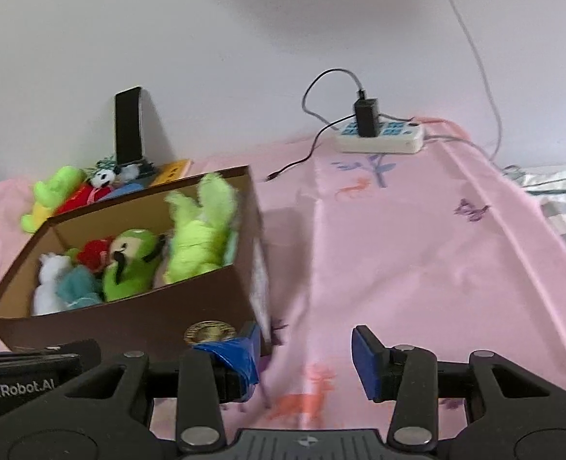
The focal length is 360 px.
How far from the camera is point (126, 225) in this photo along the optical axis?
47.0cm

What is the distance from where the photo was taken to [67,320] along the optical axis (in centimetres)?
27.8

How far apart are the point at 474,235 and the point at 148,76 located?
692 millimetres

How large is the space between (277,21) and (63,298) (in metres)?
0.616

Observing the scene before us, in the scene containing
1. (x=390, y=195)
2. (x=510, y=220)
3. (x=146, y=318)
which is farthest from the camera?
(x=390, y=195)

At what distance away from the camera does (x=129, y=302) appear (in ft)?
0.890

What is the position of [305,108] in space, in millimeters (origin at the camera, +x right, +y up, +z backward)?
(46, 260, -742)

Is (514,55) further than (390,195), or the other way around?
(514,55)

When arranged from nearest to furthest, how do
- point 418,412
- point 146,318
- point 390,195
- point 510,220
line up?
point 418,412 < point 146,318 < point 510,220 < point 390,195

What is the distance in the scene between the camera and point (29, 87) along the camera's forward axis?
0.682m

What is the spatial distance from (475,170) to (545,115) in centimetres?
43.0

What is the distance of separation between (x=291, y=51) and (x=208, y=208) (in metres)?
0.491

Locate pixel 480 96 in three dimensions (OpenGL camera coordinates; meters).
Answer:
(0.449, 0.314, -0.705)

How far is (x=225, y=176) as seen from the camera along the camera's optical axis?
0.447 m

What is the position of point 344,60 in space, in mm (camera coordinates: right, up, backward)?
(121, 350, -683)

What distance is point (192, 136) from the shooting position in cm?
77.7

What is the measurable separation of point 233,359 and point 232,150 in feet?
2.416

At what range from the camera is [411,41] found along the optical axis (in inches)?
25.63

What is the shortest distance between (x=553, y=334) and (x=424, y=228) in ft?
0.724

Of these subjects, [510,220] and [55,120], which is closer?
[510,220]

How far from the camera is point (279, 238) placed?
0.493 metres

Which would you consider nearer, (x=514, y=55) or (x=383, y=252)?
(x=383, y=252)

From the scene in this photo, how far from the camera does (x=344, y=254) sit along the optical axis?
1.421 feet
